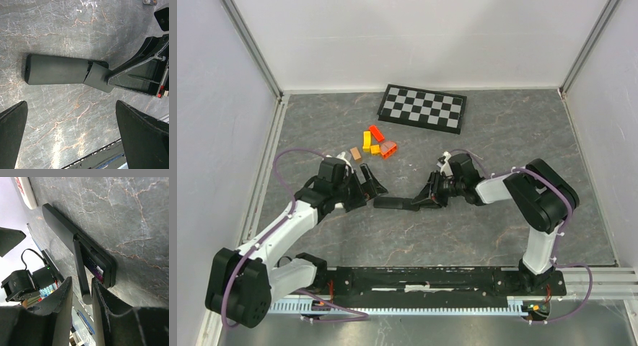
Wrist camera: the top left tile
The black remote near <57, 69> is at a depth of 20.2 centimetres.
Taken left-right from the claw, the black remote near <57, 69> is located 1.8 centimetres to the left.
